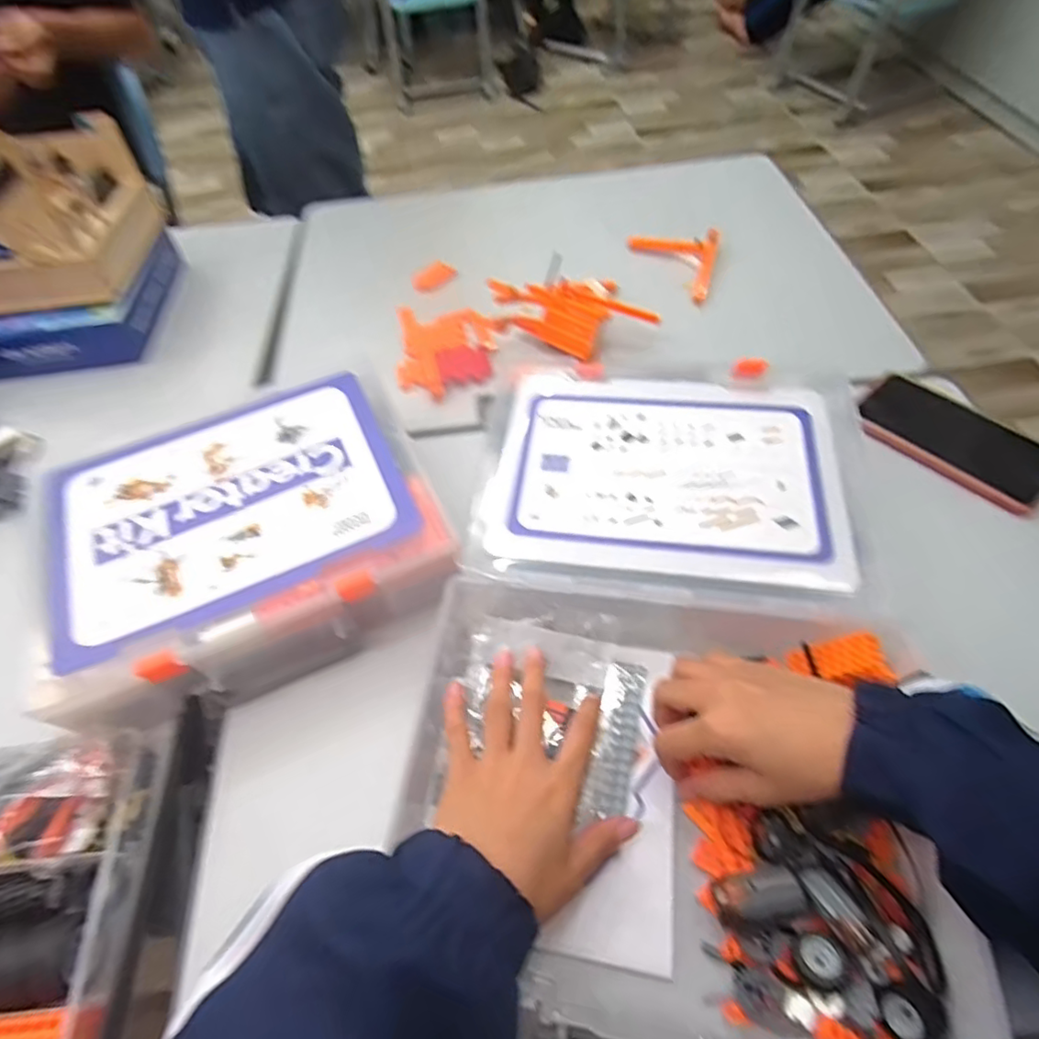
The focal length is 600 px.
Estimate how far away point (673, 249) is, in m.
0.72
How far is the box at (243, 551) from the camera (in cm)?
48.9
